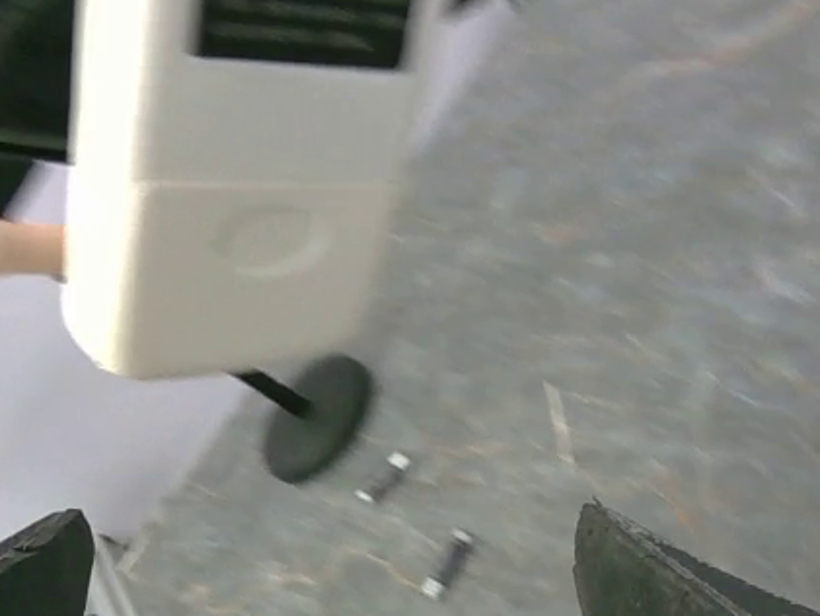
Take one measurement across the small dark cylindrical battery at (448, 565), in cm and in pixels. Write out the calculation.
Real size ≈ 4.4 cm
Endpoints: (430, 597), (467, 533)
Apparent size = √((467 − 430)² + (597 − 533)²) = 74 px
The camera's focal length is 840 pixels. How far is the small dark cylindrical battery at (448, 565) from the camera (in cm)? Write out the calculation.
Depth = focal length × real size ÷ apparent size = 840 × 4.4 ÷ 74 = 49.9 cm
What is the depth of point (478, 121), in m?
0.757
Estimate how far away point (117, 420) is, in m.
0.852
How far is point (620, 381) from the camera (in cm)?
48.6
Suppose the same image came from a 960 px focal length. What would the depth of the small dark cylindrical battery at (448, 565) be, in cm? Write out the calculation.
Depth = focal length × real size ÷ apparent size = 960 × 4.4 ÷ 74 = 57.1 cm
